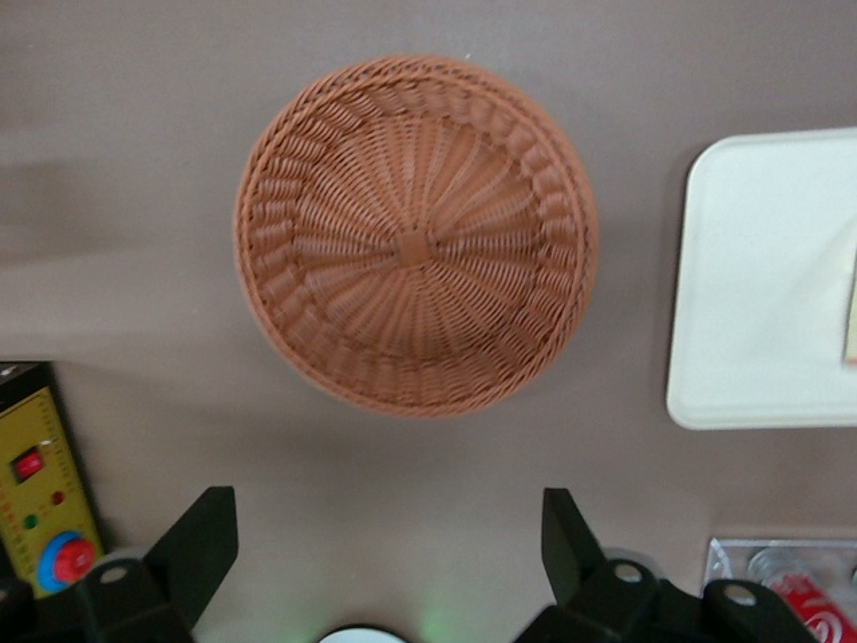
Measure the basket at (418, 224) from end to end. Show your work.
Actual span ~ 28.4 cm
Edges: (236, 236), (596, 236)
Apparent span = 596 - 236 = 360 px
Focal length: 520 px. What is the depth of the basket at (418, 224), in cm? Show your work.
Distance from the camera = focal length * actual span / apparent span = 520 * 28.4 / 360 = 41.0 cm
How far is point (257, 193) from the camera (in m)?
0.411
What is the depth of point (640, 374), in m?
0.496
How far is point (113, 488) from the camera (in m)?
0.594
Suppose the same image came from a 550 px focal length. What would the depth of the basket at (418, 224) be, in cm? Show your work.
Distance from the camera = focal length * actual span / apparent span = 550 * 28.4 / 360 = 43.4 cm
